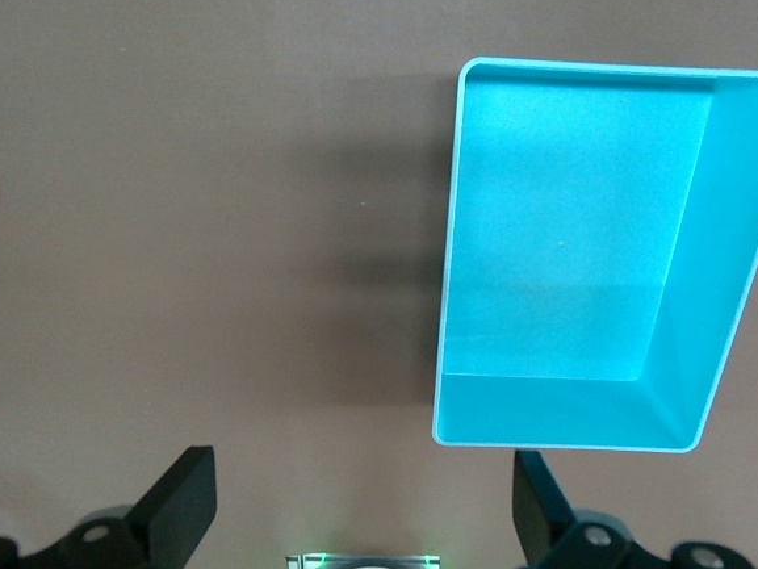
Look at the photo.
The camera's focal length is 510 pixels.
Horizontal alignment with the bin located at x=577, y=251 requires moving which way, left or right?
right
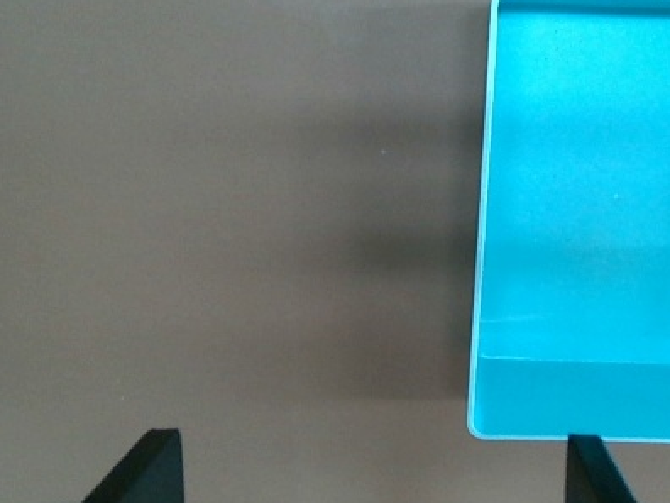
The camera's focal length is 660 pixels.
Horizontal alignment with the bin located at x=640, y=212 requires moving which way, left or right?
right
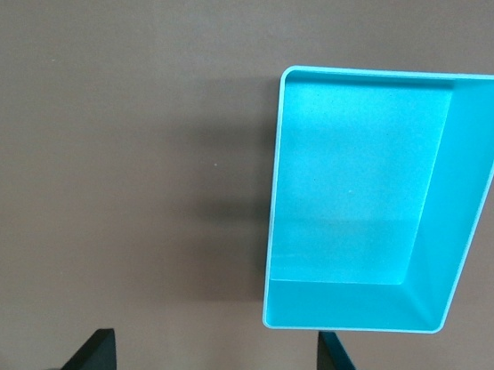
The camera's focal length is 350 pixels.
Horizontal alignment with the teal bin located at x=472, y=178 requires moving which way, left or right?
right
